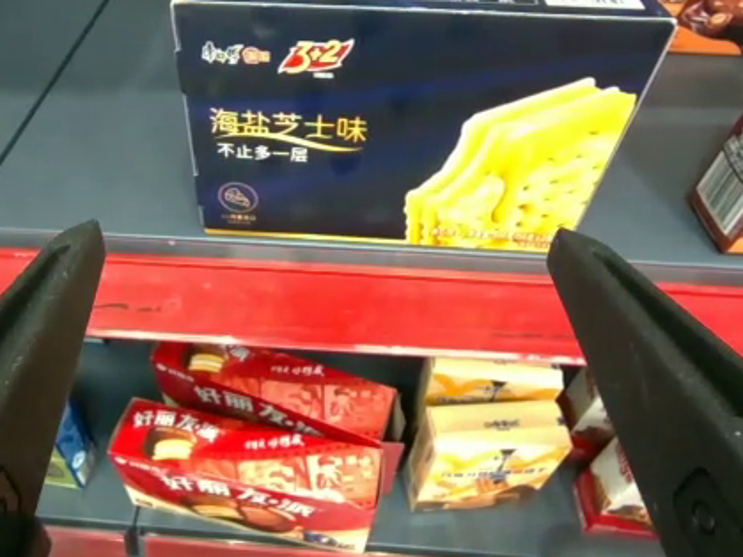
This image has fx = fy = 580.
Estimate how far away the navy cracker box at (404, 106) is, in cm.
19.7
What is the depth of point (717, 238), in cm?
24.0
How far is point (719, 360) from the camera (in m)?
0.083
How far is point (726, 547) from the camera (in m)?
0.072
